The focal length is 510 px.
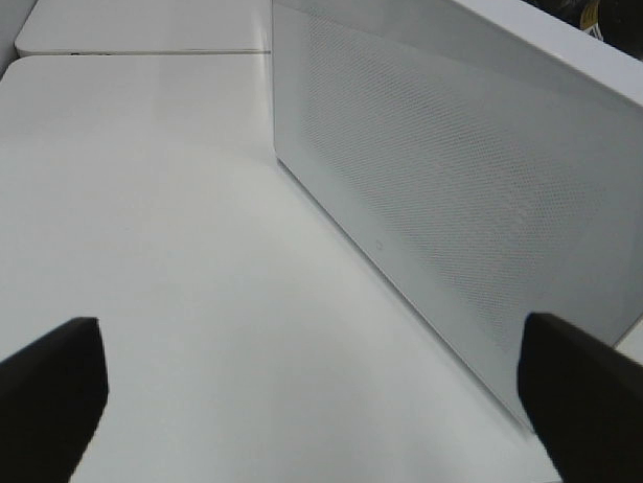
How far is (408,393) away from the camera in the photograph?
0.382 metres

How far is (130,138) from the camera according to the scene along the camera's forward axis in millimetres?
557

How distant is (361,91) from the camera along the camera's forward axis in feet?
1.182

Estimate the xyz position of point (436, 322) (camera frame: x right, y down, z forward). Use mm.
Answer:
(90, 63, 409)

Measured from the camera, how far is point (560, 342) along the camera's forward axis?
10.5cm

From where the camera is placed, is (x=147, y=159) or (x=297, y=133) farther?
(x=147, y=159)

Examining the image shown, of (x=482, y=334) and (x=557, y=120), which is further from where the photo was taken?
(x=482, y=334)

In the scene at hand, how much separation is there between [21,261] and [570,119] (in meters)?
0.433

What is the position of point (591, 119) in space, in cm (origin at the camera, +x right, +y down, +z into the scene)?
(11.8, -5.3, 22.7)

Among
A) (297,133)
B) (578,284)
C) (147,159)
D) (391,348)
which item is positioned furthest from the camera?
(147,159)

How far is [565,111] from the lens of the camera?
236 millimetres

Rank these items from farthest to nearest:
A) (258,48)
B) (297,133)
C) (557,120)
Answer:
(258,48), (297,133), (557,120)

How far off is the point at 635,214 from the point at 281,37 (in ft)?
0.991

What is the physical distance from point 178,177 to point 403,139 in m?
0.267

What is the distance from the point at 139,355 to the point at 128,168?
0.710ft

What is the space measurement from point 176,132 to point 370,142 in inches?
10.93

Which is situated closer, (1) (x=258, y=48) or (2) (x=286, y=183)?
(2) (x=286, y=183)

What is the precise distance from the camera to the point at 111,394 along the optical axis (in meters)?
0.374

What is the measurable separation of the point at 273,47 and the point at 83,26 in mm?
413

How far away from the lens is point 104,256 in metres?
0.453

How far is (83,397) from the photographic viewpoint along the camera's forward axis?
11.0cm

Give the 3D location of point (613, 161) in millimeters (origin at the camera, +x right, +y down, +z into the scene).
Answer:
(127, -35, 226)

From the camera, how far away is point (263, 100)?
60.9cm
